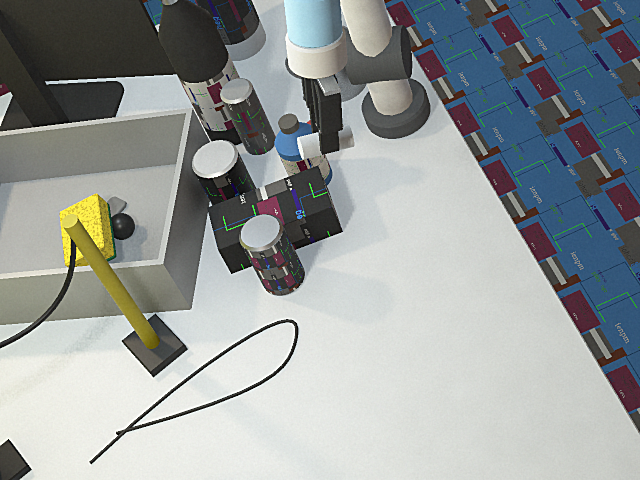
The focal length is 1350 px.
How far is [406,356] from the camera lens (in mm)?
1885

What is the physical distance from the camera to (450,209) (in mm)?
2018

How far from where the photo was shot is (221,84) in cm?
211.6

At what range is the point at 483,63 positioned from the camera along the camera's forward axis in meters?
3.15

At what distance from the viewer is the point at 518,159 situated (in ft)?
9.70

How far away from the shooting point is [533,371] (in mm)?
1817

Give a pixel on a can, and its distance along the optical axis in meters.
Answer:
[221,171], 2.039 meters

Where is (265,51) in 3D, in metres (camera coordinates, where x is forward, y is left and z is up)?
(2.332, 0.094, 0.325)

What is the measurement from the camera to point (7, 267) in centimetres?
218.9

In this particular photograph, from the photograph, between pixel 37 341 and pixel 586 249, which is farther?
pixel 586 249

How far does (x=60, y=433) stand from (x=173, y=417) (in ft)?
0.58

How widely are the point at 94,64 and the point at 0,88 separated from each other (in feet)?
4.74

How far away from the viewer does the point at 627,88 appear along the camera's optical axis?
299.2 cm

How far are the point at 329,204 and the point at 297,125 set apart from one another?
13.0 cm

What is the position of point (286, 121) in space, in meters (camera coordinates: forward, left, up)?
(2.027, 0.050, 0.177)

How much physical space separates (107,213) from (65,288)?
31.8 cm

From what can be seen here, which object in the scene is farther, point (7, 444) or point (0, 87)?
point (0, 87)

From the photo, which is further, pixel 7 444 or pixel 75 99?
pixel 75 99
